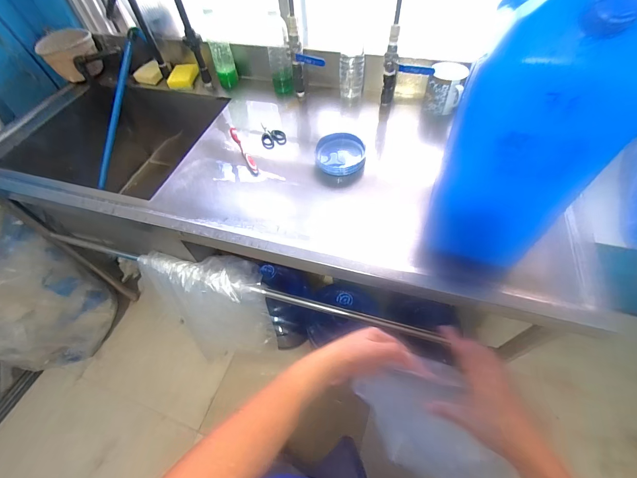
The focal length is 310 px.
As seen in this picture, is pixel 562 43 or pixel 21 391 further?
pixel 21 391

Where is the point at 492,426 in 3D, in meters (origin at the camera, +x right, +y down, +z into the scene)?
(0.200, 0.215, 0.361)

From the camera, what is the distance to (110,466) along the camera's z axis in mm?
1142

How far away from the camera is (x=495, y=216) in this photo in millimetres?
403

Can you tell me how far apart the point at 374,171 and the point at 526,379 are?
0.961 meters

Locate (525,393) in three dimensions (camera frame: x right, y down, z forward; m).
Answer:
(0.752, 0.560, 1.139)

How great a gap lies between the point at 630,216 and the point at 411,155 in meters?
0.501

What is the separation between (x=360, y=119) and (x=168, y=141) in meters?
0.815

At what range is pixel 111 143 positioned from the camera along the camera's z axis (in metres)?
1.036

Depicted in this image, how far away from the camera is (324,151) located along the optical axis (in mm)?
735

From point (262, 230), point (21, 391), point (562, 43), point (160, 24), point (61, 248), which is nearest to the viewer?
point (562, 43)

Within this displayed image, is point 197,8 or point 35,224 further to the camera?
point 35,224

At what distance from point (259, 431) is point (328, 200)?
1.498ft

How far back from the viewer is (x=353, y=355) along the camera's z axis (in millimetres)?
354

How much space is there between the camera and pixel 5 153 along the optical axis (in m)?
0.824

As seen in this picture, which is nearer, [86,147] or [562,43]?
[562,43]

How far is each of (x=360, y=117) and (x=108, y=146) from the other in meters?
0.855

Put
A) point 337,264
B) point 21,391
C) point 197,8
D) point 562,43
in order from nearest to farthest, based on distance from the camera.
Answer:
point 562,43
point 337,264
point 197,8
point 21,391

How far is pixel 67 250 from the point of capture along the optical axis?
1079 mm

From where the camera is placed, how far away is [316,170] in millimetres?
719

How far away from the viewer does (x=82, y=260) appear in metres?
1.133

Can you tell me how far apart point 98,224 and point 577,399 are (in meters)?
1.900

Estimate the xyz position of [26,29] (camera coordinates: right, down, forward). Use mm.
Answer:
(-933, -670, 952)
